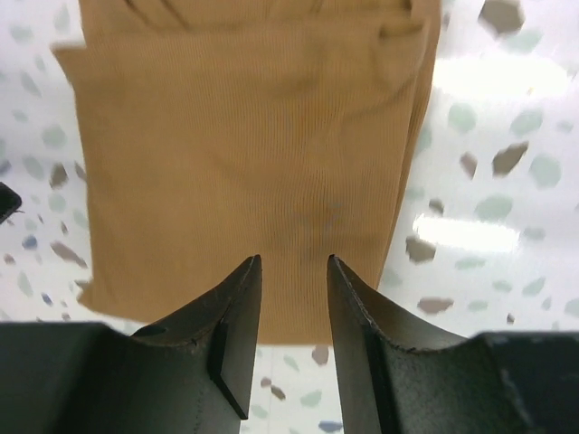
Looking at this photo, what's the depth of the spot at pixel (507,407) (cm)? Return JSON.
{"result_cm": 2.9}
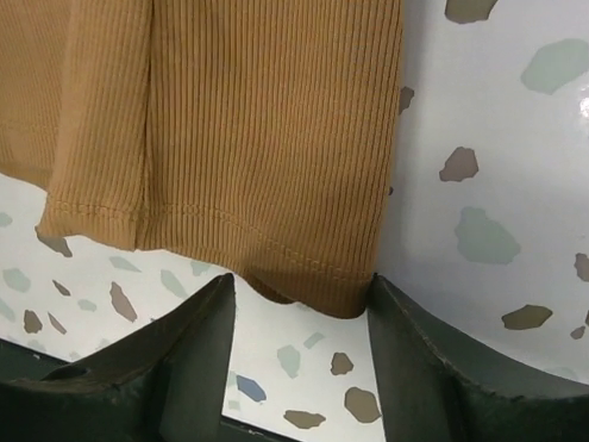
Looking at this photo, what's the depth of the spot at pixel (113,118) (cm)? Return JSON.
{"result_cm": 12.5}
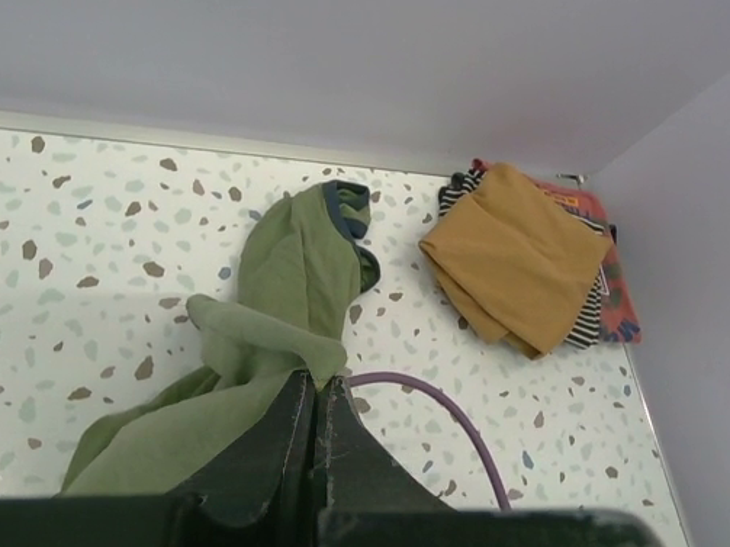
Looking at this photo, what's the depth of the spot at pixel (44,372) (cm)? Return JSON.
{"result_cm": 48.1}
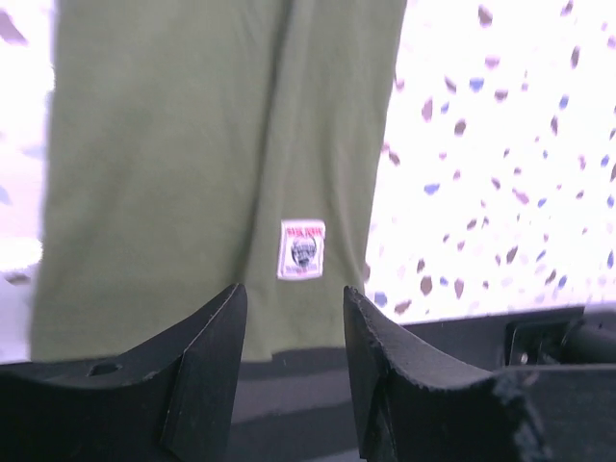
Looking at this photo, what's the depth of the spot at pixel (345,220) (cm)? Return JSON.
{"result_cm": 29.9}
